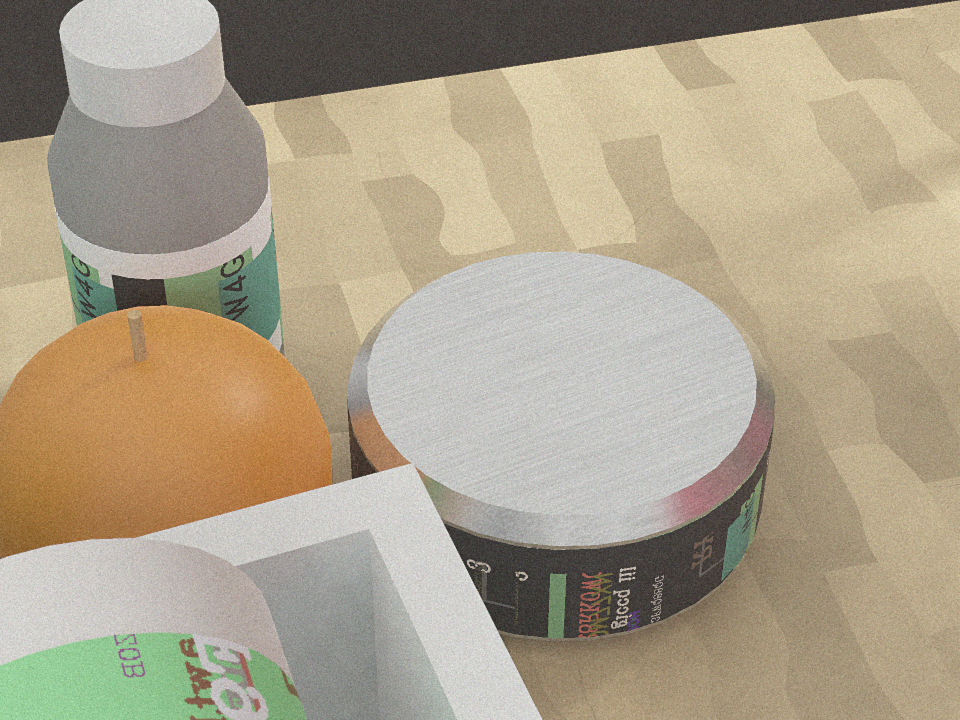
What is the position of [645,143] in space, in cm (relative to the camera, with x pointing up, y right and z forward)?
(5.6, 4.3, 49.2)

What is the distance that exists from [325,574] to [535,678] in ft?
0.272

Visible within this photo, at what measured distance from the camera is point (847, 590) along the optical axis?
1.240 ft

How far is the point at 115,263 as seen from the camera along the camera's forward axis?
371 millimetres

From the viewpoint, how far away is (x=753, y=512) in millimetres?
373

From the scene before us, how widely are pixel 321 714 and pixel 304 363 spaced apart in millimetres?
129

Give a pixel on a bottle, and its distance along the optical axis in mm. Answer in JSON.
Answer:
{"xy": [161, 169], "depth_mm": 360}

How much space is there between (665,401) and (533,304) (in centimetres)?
3.8

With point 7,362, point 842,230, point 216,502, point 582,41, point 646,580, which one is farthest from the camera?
point 582,41

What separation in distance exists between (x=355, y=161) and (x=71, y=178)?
0.130m

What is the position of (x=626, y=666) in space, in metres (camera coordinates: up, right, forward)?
(-0.059, 0.028, 0.364)

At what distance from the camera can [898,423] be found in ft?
1.358

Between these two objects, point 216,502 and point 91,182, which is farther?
point 91,182

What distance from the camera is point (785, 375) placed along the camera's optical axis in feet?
1.396

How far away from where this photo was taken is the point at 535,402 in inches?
14.47

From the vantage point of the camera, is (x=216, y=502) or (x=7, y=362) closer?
(x=216, y=502)

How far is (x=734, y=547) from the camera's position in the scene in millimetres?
370

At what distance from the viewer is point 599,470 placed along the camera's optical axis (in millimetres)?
354
